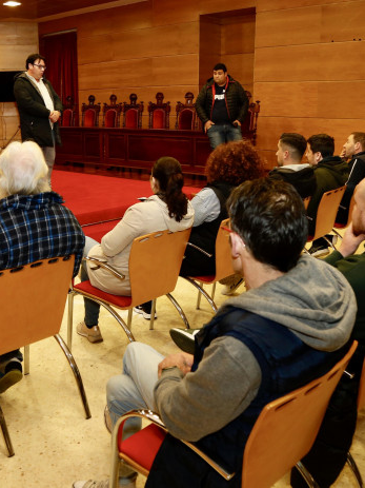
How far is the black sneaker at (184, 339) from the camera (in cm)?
169.9
